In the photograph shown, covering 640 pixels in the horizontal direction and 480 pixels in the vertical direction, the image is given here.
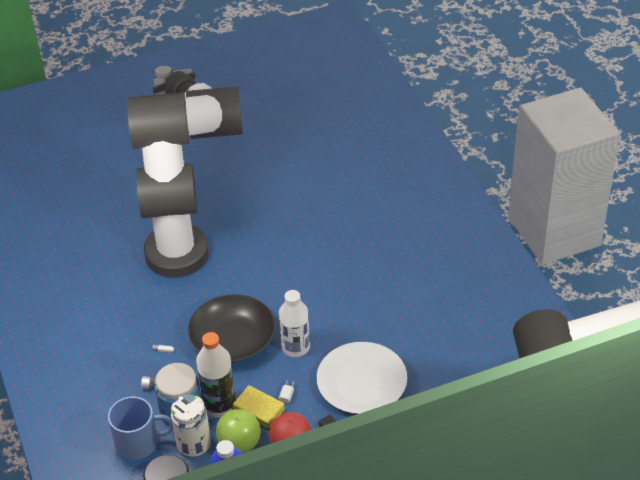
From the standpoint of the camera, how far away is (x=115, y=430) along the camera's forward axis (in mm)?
2504

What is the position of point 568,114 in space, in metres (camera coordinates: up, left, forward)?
(0.340, -0.673, 3.661)

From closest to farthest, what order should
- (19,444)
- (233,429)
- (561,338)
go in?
1. (561,338)
2. (233,429)
3. (19,444)

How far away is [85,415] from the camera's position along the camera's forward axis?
2.634m

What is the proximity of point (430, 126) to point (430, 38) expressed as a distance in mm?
1495

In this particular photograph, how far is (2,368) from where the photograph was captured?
107.17 inches

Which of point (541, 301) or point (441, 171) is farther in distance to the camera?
point (441, 171)

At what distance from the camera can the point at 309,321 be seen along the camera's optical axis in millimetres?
2783

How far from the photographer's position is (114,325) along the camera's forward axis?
2792 mm

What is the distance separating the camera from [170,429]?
2558mm

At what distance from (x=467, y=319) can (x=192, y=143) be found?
82.1cm

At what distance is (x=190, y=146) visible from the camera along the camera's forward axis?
3166 mm

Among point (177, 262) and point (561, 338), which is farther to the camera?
point (177, 262)

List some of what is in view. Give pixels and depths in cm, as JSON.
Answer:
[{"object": "mug", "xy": [135, 427], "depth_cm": 260.6}, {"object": "bottle", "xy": [294, 325], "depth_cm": 264.8}]

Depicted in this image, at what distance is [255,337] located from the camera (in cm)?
275.2

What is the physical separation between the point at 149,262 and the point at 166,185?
0.220 m

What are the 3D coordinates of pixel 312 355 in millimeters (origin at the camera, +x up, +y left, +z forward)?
(-232, 15, 2720)

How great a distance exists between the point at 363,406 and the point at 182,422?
0.363 metres
